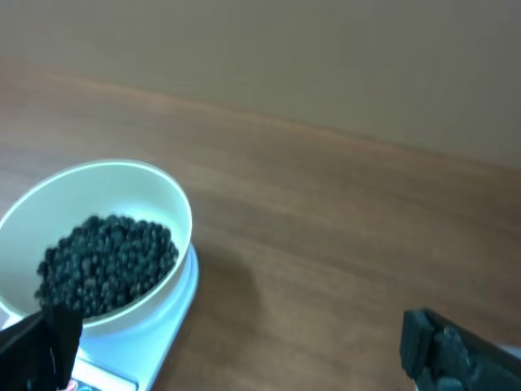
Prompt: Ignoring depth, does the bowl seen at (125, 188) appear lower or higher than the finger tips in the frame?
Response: The bowl seen at (125, 188) is higher in the frame.

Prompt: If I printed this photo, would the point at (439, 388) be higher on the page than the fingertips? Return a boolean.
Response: False.

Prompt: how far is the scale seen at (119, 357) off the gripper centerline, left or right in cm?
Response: 10.6 centimeters to the left, more or less.

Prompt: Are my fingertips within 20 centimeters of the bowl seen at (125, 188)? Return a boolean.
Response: False

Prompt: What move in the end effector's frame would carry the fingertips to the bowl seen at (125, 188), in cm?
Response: You'd move 12.0 centimeters to the left, 7.2 centimeters down and 25.7 centimeters forward.

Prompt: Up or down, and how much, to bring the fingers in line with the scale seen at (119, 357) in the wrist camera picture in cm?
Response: Roughly 18.3 centimeters down.

